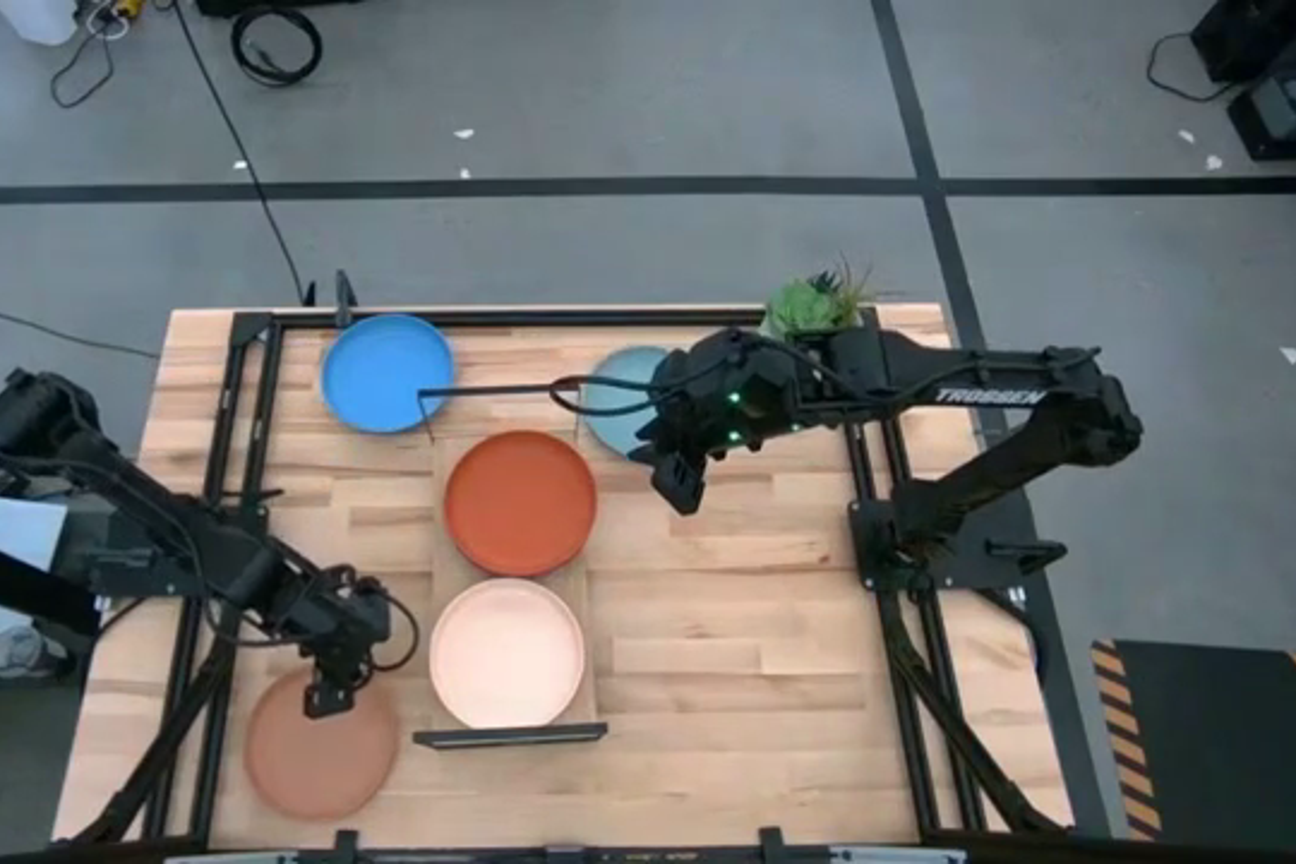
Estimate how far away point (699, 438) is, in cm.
73.0
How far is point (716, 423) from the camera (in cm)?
71.3
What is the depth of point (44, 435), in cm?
71.1
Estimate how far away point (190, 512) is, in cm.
72.2
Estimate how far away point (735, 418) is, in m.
0.698
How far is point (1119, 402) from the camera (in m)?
0.679
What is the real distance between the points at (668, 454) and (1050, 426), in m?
0.365
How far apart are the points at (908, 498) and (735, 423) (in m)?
0.340
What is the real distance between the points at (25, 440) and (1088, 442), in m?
0.948
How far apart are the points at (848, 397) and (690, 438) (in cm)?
16.0
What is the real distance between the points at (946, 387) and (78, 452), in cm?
74.5
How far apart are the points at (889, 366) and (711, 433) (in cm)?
16.7
